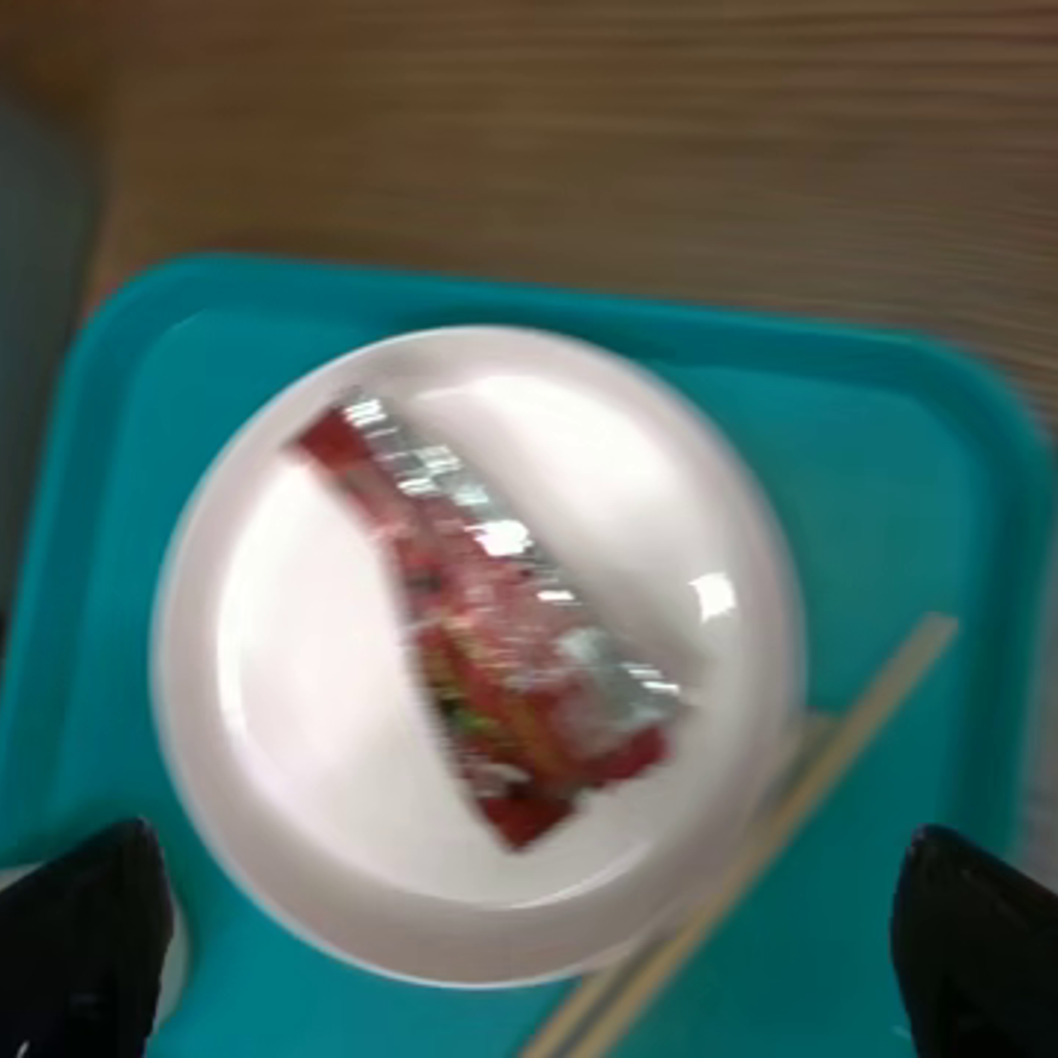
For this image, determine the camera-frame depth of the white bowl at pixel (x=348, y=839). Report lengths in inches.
11.4 inches
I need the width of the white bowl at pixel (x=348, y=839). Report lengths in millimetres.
189 millimetres
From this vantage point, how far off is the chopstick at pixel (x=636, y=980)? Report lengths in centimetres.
27.4 centimetres
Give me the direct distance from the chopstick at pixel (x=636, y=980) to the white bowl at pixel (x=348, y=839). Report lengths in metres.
0.094 metres
